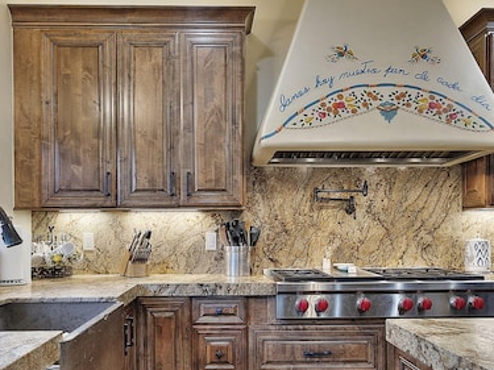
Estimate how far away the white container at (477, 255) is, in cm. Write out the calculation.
Endpoints: (477, 238), (477, 272)
True size ≈ 23.3 cm
Size in the image = 272 − 238 = 34 px
Focal length ≈ 480 px
Distance = focal length × true size ÷ size in the image = 480 × 23.3 ÷ 34 = 328.9 cm
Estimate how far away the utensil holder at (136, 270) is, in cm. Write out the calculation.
Endpoints: (125, 269), (148, 270)
True size ≈ 14.4 cm
Size in the image = √((148 − 125)² + (270 − 269)²) = 23 px
Distance = focal length × true size ÷ size in the image = 480 × 14.4 ÷ 23 = 300.5 cm
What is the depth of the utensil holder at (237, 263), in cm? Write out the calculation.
Endpoints: (237, 245), (237, 277)
True size ≈ 20.3 cm
Size in the image = 277 − 245 = 32 px
Distance = focal length × true size ÷ size in the image = 480 × 20.3 ÷ 32 = 304.5 cm
